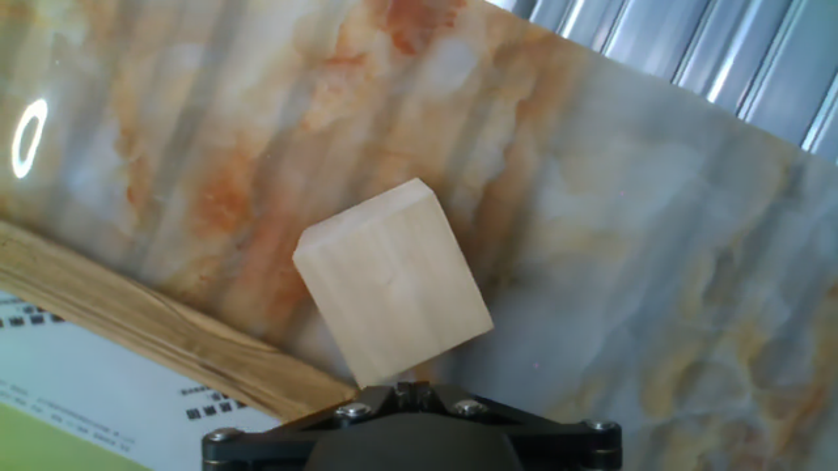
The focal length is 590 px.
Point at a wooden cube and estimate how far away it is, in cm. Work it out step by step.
Pixel: (380, 261)
Endpoints: (323, 314), (459, 250)
Apparent span = √((459 − 323)² + (314 − 250)²) = 150 px
Actual span ≈ 5.8 cm
Distance = focal length × actual span / apparent span = 590 × 5.8 / 150 = 22.8 cm
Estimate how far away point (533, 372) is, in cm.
30.0
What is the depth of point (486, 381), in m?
0.299
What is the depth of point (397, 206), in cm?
22.5
